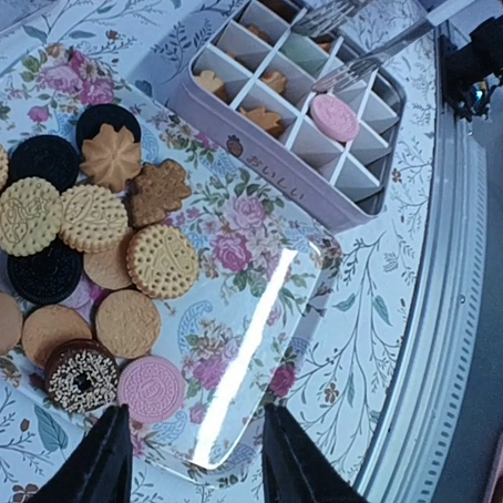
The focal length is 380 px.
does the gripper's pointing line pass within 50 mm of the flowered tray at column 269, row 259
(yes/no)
no
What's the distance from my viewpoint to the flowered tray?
282 mm
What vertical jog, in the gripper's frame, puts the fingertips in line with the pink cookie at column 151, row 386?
down: 96 mm
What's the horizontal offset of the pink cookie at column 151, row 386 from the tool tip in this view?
left: 29 mm
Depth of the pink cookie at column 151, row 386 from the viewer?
223 mm
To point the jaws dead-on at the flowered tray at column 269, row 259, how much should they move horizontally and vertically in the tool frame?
right: 55 mm, then down: 53 mm
